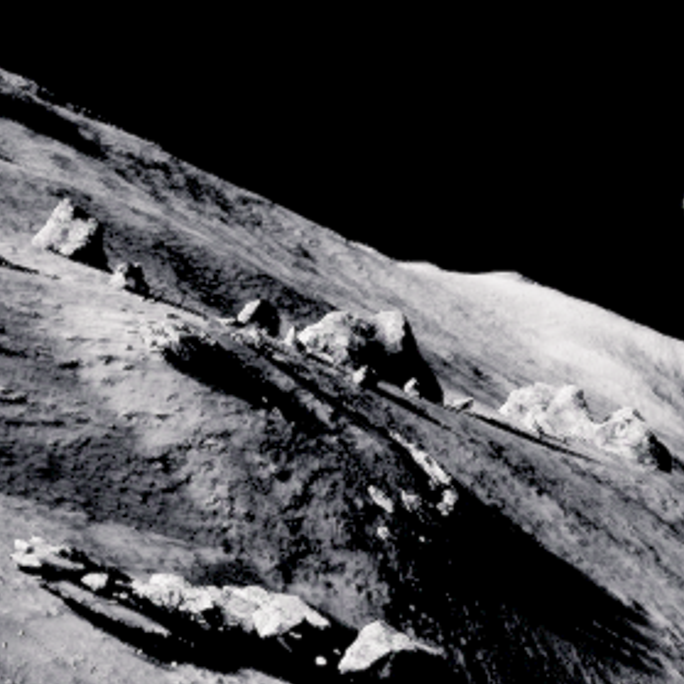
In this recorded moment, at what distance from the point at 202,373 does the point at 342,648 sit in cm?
2038

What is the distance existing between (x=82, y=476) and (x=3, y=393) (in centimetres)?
344

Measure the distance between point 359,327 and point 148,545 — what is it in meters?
58.5

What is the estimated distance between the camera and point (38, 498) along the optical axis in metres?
12.8

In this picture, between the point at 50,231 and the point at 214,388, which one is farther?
the point at 50,231

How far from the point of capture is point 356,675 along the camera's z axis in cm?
581

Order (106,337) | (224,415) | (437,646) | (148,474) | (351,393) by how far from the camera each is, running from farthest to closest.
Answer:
(351,393), (106,337), (224,415), (437,646), (148,474)

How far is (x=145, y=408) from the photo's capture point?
71.6ft

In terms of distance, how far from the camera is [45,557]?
23.9 ft

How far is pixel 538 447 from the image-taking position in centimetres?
7184

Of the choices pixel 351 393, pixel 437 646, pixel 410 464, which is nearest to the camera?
pixel 437 646

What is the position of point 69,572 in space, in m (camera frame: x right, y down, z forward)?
(-2.63, 2.20, 7.33)

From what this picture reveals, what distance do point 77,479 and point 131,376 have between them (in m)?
8.96

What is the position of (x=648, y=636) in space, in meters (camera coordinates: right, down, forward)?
(11.17, 11.01, 32.63)

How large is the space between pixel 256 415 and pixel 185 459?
6614mm

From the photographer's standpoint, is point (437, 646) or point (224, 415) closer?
point (437, 646)

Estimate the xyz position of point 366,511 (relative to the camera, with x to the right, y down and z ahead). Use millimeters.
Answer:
(541, 5124, 24737)

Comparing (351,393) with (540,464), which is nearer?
(351,393)

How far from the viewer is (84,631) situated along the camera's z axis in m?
7.19

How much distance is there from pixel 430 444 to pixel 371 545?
2248 cm

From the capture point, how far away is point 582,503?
53.2m

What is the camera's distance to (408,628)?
19.1m

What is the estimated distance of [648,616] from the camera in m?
35.3
